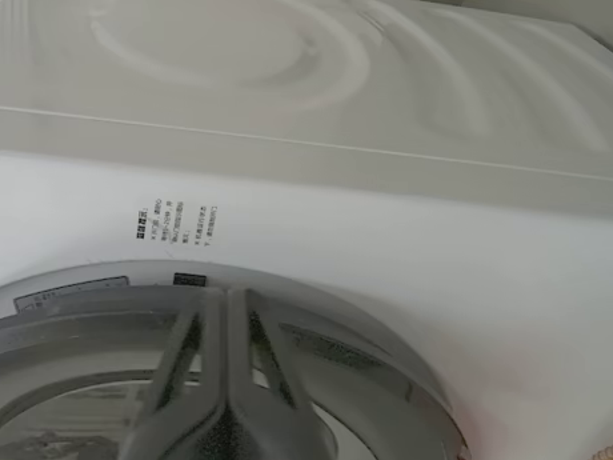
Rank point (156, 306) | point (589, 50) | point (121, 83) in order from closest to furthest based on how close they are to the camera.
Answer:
1. point (156, 306)
2. point (121, 83)
3. point (589, 50)

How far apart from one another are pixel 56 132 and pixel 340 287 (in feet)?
0.673

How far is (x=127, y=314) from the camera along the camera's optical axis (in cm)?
37.2

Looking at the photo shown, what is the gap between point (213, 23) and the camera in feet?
1.855

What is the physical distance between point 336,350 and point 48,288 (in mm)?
183

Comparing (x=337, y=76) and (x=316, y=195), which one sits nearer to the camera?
(x=316, y=195)

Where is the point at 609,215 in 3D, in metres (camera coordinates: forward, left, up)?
(0.433, -0.185, 0.010)

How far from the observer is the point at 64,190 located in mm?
366

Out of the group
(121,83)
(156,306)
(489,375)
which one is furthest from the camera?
(489,375)

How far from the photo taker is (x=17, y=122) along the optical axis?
0.373m

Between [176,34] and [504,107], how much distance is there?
0.879 feet

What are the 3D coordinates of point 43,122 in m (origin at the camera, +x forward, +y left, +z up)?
(0.379, 0.161, 0.066)

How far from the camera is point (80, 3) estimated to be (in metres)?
0.536

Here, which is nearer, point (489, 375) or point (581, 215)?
point (581, 215)

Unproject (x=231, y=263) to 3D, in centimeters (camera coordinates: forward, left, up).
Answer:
(41.1, 4.8, -2.1)

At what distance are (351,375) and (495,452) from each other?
0.202 metres

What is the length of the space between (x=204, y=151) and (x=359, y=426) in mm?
221

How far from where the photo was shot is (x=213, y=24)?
1.836 ft

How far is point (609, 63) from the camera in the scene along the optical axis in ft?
2.222

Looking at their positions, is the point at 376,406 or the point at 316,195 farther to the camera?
the point at 376,406

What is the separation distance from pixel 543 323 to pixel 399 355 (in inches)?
4.18

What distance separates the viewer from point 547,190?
43.6cm

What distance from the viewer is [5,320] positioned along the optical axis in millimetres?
378
